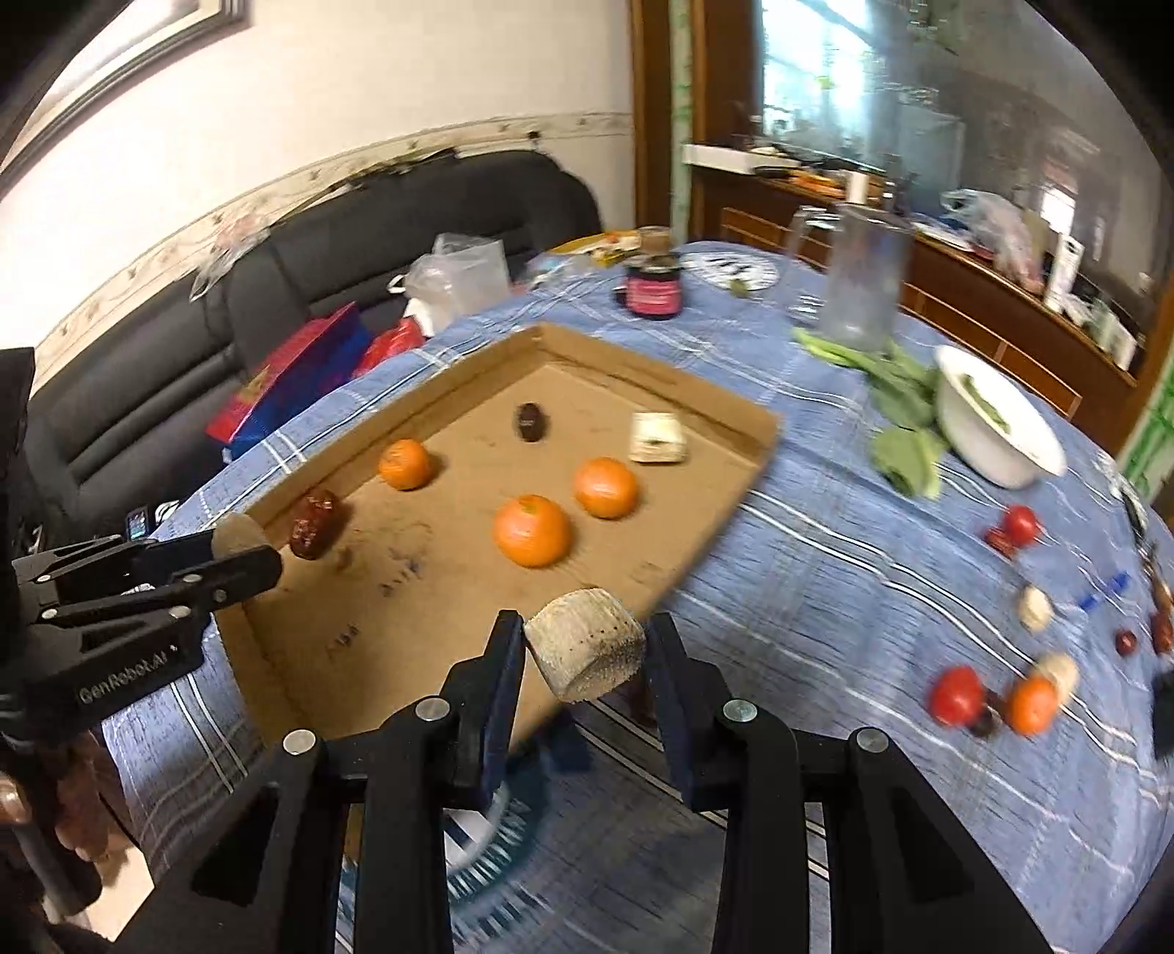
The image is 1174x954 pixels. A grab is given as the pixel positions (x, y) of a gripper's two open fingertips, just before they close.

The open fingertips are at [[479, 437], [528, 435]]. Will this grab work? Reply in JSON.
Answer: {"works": false, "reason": "finger_hits_object"}

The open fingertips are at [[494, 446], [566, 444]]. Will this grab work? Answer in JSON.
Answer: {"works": false, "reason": "slips"}

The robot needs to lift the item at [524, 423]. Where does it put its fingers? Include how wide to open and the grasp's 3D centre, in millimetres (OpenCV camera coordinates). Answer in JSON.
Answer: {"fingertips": [[503, 431], [561, 426]], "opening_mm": 38, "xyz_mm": [-32, -51, 293]}

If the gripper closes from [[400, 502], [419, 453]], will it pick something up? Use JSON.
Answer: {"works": true}

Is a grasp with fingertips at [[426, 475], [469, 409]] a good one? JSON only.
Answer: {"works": false, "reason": "finger_hits_object"}

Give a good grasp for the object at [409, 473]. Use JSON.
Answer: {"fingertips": [[394, 517], [438, 441]]}

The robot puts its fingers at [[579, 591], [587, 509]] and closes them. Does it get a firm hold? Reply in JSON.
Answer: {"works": false, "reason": "slips"}

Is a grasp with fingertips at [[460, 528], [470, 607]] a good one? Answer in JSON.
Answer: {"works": false, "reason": "misses"}

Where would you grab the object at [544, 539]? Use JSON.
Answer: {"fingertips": [[479, 557], [590, 535]]}

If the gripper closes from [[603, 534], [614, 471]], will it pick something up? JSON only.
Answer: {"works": true}

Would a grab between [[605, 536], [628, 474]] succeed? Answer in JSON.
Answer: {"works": true}

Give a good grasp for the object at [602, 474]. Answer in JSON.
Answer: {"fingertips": [[564, 484], [652, 489]]}

